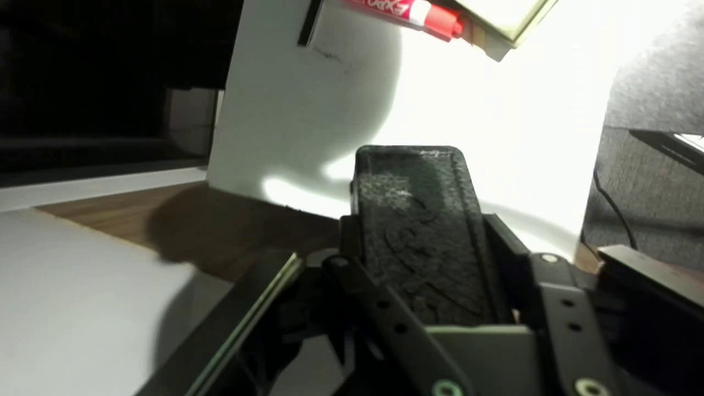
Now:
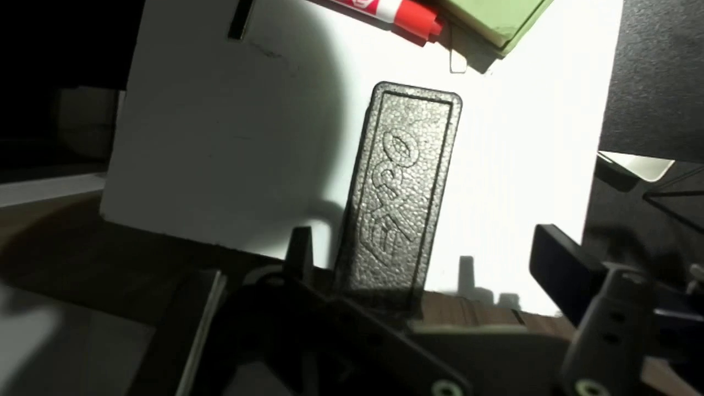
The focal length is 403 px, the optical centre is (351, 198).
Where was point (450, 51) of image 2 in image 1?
[471, 45]
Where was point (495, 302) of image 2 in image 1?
hidden
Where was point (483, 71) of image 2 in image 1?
[499, 60]
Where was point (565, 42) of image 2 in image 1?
[573, 30]
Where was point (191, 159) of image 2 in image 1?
[270, 140]
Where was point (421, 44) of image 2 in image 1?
[447, 40]
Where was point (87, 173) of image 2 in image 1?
[193, 166]
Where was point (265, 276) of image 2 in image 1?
on the gripper
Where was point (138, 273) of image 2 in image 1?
[232, 244]
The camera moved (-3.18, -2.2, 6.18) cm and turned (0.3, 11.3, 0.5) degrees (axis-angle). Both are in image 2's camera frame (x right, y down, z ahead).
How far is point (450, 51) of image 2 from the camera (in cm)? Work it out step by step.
In image 1: (471, 45)
Lens distortion: small
Without the rotation = (471, 45) rotated by (-0.3, -11.3, -0.5) degrees = (387, 52)
Parallax in x = 387 - 450 = -63 px
Pixels from centre = 387 - 351 = 36 px
Depth = (focal length · move right - pixels from centre · move ahead) / parallax = (403 · (-3.18) - 36 · 6.18) / (-63) = (-1281.54 - 222.48) / (-63) = -1504.02 / (-63) = 23.9 cm
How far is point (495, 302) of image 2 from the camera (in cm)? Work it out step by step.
In image 1: hidden, so can't triangulate
Depth ≈ 23.5 cm
